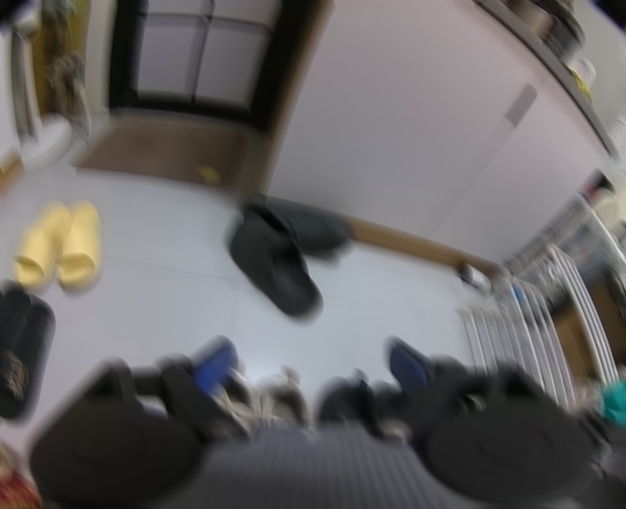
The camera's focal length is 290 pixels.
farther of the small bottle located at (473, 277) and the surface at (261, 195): the small bottle located at (473, 277)
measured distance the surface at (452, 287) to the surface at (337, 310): 49 centimeters
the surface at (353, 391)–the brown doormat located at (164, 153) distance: 92 centimeters
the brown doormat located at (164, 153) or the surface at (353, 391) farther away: the brown doormat located at (164, 153)
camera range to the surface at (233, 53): 79 centimeters
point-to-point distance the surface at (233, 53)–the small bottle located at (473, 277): 121 centimeters
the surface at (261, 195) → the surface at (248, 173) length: 24 centimeters
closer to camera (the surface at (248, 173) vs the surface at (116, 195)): the surface at (116, 195)
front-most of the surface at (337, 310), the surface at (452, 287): the surface at (337, 310)
